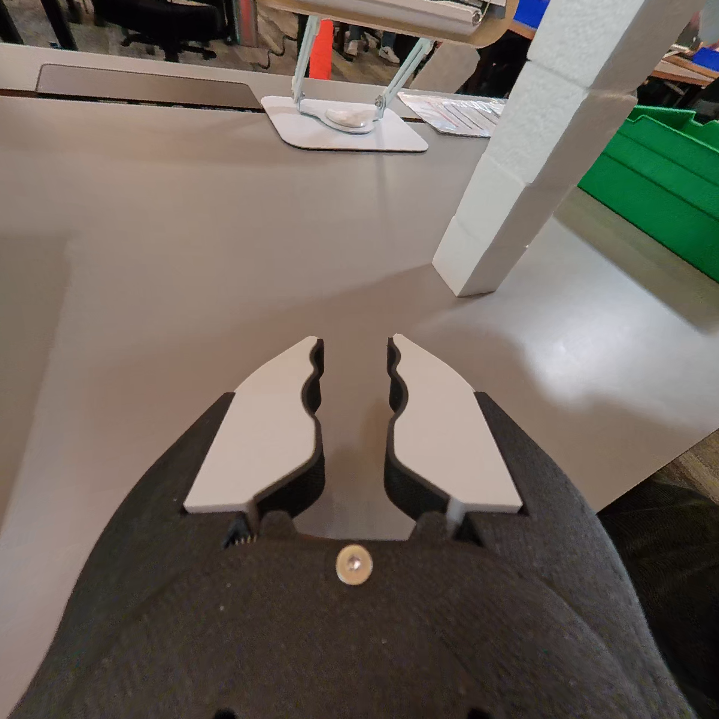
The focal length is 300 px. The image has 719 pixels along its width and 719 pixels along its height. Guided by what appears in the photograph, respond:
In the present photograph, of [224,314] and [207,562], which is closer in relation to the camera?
[207,562]

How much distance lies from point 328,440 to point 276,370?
0.09 metres

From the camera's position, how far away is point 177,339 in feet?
0.65

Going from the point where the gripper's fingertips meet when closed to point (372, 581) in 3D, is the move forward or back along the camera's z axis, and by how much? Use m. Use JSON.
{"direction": "back", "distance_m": 0.096}

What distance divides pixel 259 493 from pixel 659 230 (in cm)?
60.1

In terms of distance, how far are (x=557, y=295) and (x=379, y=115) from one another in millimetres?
409

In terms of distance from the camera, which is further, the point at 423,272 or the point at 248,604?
the point at 423,272

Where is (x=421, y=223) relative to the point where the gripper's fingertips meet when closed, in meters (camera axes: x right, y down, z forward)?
(0.071, -0.144, 0.196)

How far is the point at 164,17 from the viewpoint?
1332 mm

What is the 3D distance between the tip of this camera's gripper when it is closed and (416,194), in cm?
31.3

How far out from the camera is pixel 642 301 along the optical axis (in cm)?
33.0

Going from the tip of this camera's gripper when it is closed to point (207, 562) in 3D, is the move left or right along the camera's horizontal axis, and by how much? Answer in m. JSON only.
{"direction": "left", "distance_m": 0.024}

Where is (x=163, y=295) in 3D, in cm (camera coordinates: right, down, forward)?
(-14.1, -4.6, 21.7)

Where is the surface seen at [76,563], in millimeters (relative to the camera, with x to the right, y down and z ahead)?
(-120, 87, 128)

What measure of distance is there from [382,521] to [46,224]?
32.7 centimetres

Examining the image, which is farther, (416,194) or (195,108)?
(195,108)

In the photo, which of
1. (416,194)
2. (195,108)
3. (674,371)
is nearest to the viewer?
(674,371)

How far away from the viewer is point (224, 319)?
21.4cm

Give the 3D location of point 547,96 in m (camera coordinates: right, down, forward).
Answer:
(0.107, -0.150, 0.172)

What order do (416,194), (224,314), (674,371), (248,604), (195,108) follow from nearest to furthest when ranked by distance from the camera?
(248,604)
(224,314)
(674,371)
(416,194)
(195,108)

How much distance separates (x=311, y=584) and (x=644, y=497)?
346 mm

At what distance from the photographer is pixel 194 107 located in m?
0.41

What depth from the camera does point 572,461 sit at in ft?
0.66

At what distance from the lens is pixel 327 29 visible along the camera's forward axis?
7.347 ft

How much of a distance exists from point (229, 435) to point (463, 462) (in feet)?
0.19

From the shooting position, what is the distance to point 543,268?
33.1 cm

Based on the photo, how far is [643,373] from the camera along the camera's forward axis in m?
0.26
